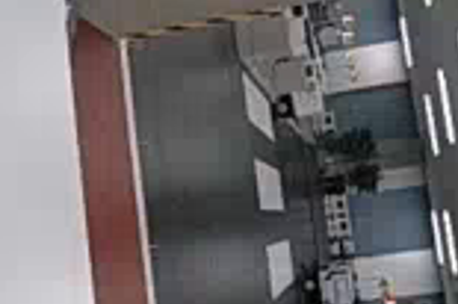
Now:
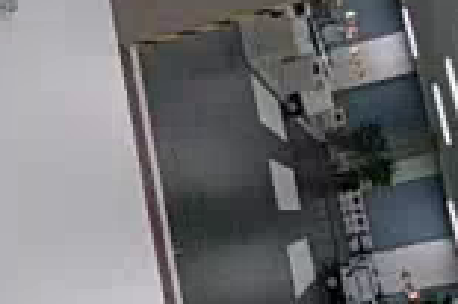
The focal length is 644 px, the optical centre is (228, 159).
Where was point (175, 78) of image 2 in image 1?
[164, 72]
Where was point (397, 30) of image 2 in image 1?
[393, 38]
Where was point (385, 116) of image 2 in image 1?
[376, 122]
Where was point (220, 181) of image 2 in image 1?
[203, 178]
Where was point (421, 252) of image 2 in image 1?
[401, 260]
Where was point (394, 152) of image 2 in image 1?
[382, 159]
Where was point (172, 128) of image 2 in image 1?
[158, 123]
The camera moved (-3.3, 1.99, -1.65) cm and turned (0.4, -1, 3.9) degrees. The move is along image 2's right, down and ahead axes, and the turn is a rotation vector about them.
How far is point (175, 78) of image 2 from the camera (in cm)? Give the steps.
Match in image 1: (164, 72)
Lens distortion: small
With the camera's turn undone = (164, 72) rotated by (-0.4, 1, -3.9) degrees = (170, 81)
Disparity in x = 170 − 175 = -5 px, too small to triangulate
Depth by eye ≈ 400.8 cm
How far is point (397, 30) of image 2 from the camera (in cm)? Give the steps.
Match in image 1: (393, 38)
Lens distortion: small
With the camera's turn undone = (393, 38) rotated by (-0.4, 1, -3.9) degrees = (396, 31)
Disparity in x = 396 − 397 = -1 px, too small to triangulate
Depth by eye ≈ 1127.0 cm
